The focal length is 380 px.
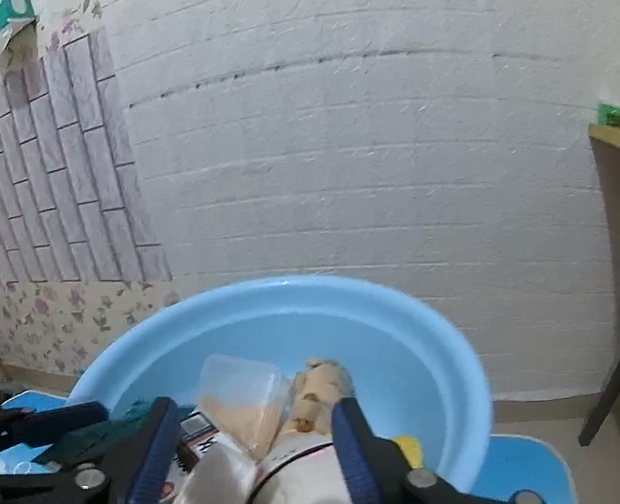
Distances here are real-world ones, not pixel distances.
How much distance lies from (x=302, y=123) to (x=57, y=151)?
0.567m

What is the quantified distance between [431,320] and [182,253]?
0.648 m

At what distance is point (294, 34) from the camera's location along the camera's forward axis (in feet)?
1.860

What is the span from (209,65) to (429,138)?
0.400 metres

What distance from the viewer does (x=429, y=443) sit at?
19.3cm

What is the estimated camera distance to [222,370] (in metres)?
0.244

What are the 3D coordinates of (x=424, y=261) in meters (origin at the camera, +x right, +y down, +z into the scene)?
(0.220, 0.014, 0.707)

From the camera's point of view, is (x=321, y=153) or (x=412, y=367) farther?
(x=321, y=153)

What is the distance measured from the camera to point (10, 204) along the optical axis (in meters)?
0.795

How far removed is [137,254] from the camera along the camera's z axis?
0.803 metres

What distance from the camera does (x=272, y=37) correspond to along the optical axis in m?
0.574

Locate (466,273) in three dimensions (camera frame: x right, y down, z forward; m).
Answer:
(0.309, 0.035, 0.702)

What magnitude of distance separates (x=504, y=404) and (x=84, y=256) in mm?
1128

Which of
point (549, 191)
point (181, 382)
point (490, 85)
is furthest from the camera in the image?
point (549, 191)

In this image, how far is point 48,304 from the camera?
934 mm

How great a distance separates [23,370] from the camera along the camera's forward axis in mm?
1123

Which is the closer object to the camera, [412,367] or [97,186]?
[412,367]

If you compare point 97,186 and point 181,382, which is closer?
point 181,382

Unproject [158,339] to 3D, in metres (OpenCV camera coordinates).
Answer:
(-0.118, 0.067, 0.272)

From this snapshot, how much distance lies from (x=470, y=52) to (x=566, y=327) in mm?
600

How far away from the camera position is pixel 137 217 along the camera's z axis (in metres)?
0.762

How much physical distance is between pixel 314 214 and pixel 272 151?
13.8cm

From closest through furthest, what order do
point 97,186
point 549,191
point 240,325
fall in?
point 240,325 < point 549,191 < point 97,186
